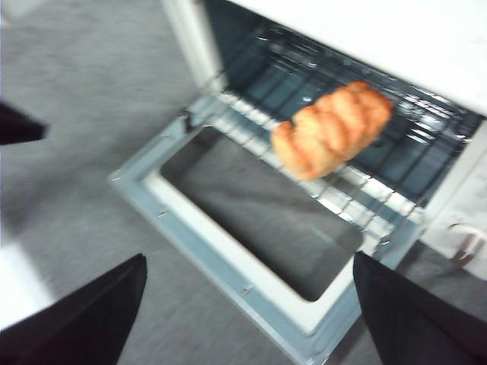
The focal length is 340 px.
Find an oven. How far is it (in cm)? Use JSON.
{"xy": [275, 237], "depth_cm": 37.3}
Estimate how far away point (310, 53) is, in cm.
42.9
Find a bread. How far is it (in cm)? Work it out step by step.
Location: (333, 128)
Opposite edges: (283, 161), (384, 96)
Size in pixels = sqrt((384 - 283)**2 + (161 - 96)**2) = 120 px
Actual size ~ 10.4 cm
Depth = focal length * actual size / size in pixels = 340 * 10.4 / 120 = 29.5 cm
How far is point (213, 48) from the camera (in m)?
0.37
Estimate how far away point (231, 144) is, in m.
0.44
